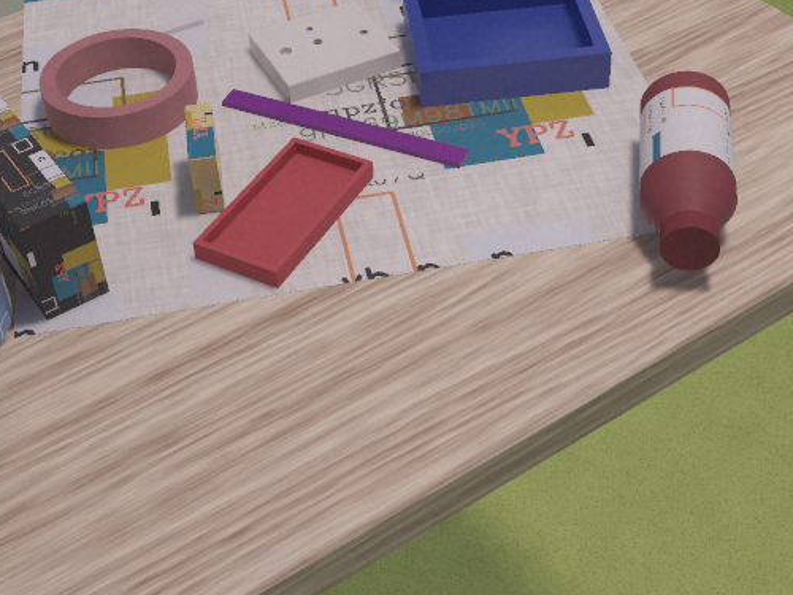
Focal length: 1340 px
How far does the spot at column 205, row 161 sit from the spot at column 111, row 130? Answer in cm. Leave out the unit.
9.6
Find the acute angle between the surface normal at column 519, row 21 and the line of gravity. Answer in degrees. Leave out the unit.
0
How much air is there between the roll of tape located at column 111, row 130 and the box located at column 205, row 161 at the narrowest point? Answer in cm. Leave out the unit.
3.4
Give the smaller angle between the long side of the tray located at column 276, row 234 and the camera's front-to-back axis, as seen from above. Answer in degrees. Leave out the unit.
31
